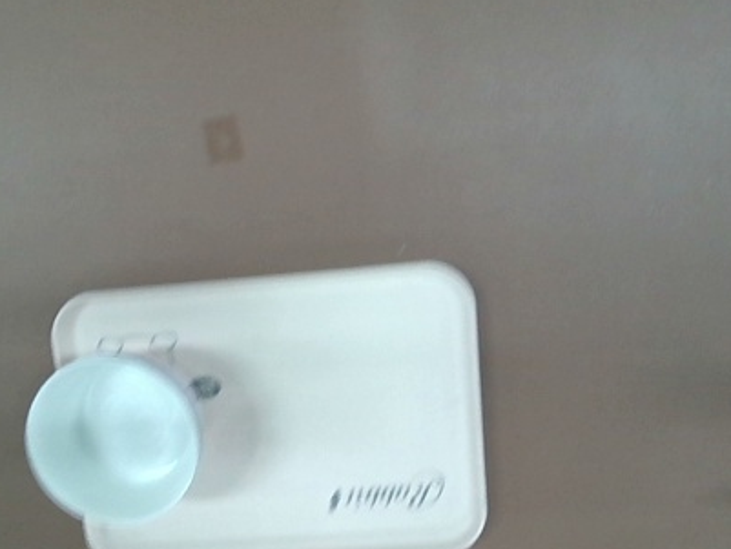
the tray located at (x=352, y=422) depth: 51 centimetres
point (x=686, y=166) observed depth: 49 centimetres
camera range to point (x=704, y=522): 52 centimetres
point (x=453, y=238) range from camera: 50 centimetres
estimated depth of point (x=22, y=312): 51 centimetres
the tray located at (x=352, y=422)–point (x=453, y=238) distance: 15 centimetres
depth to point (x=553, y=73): 49 centimetres
